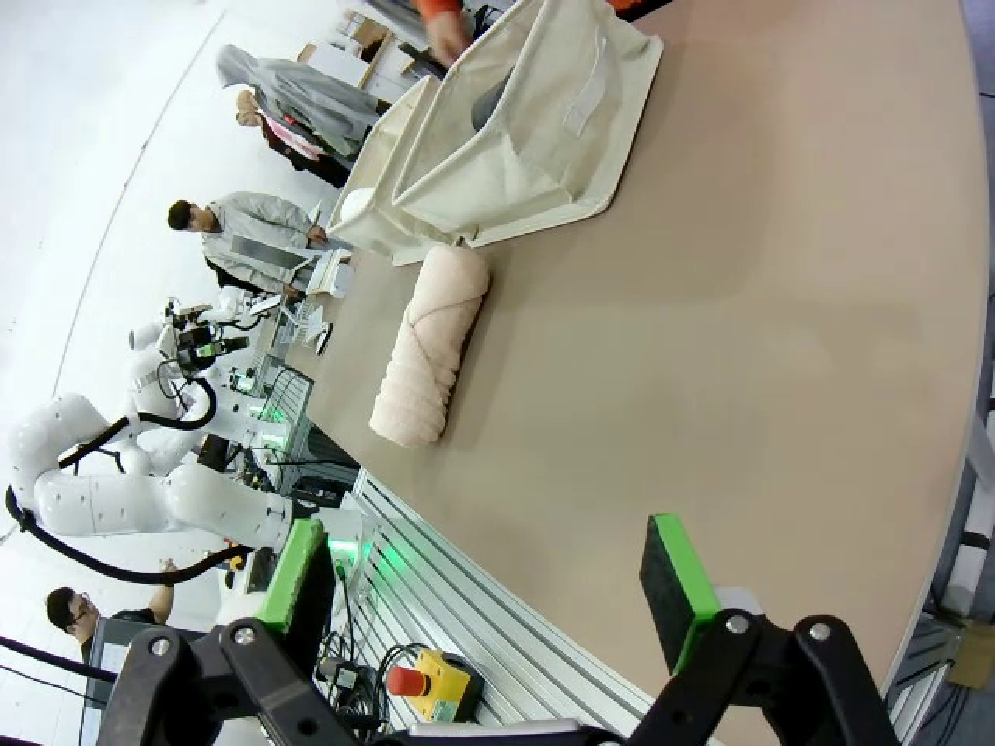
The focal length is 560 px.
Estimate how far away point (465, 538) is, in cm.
48.9
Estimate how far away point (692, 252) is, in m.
0.37
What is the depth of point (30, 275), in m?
3.75
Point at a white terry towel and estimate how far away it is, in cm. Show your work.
Position in the image: (412, 400)
Edges: (399, 444), (464, 249)
Size in the image = √((464 − 399)² + (444 − 249)²) = 206 px
True size ≈ 21.3 cm
Distance = focal length × true size ÷ size in the image = 560 × 21.3 ÷ 206 = 57.9 cm
